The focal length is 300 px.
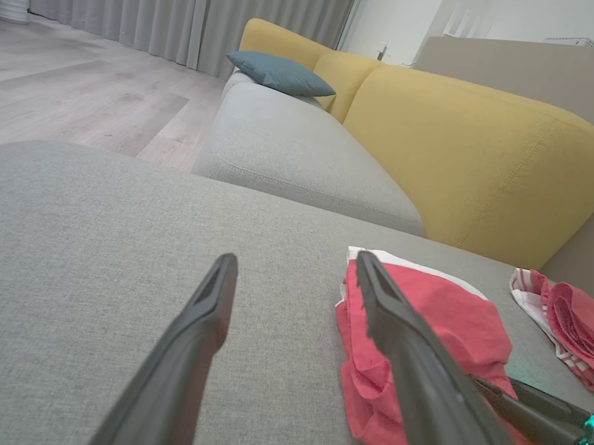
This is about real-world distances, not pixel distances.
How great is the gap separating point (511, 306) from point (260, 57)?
172.2 cm

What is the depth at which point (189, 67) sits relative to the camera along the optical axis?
327.6cm

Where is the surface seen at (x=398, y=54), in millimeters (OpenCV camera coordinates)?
(647, -1076, 1963)

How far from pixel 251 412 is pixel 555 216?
812 millimetres

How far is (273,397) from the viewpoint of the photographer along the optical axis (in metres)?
0.188

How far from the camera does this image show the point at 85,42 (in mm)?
2608

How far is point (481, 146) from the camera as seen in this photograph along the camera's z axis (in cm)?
71.7

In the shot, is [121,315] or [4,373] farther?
[121,315]

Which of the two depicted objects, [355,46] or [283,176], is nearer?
[283,176]

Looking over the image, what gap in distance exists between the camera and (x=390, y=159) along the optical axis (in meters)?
1.082

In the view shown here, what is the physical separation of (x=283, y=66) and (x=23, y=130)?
4.014 ft

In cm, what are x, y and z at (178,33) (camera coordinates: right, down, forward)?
(-122.2, -195.8, 313.5)

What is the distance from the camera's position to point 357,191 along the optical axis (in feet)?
2.310

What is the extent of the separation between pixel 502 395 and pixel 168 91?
8.095 feet

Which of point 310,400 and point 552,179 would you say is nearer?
point 310,400

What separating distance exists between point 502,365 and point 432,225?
1.880ft

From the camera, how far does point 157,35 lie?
10.243 ft

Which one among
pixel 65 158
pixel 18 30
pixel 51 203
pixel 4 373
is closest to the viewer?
pixel 4 373

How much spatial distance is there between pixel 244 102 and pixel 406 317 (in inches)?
41.90

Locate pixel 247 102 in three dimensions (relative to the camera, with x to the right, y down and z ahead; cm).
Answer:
(-16.6, -40.5, 103.3)

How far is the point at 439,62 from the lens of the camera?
1.532 m

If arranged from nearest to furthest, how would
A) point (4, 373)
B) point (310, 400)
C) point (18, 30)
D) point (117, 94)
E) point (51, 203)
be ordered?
point (4, 373) → point (310, 400) → point (51, 203) → point (117, 94) → point (18, 30)

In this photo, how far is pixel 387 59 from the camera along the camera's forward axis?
210.2cm
